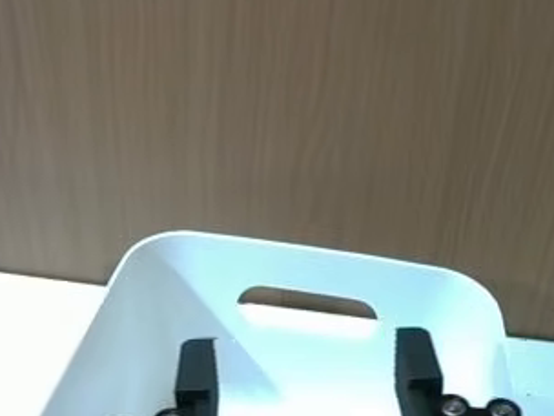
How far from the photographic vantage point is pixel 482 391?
1.190 ft

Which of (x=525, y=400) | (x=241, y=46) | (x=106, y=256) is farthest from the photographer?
(x=106, y=256)

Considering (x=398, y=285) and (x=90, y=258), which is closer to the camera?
(x=398, y=285)

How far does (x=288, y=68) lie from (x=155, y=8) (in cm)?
8.4

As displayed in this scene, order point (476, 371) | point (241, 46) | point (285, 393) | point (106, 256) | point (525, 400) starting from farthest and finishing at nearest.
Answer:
point (106, 256) → point (525, 400) → point (285, 393) → point (241, 46) → point (476, 371)

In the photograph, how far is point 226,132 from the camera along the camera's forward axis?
0.449 meters

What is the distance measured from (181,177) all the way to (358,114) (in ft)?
0.410

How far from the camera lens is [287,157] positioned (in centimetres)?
45.3

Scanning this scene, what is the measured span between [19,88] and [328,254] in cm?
22.4

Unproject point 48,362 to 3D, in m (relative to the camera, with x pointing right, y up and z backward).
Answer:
(-0.146, -0.097, -0.472)

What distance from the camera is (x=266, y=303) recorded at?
52.5 centimetres

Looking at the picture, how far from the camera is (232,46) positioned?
41.4cm

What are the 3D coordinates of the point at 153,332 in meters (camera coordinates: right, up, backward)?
(-0.068, -0.069, -0.411)

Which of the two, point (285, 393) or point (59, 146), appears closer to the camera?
point (285, 393)

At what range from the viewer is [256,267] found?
0.399m

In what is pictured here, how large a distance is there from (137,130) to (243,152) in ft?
0.226

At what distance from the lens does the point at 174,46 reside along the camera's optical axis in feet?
1.375

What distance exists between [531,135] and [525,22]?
0.235ft

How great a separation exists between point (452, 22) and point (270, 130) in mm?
128

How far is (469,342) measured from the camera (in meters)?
0.380

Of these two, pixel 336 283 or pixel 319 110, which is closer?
pixel 336 283

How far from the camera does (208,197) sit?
47.9cm

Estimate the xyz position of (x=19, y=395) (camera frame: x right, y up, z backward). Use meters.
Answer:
(-0.156, -0.112, -0.449)
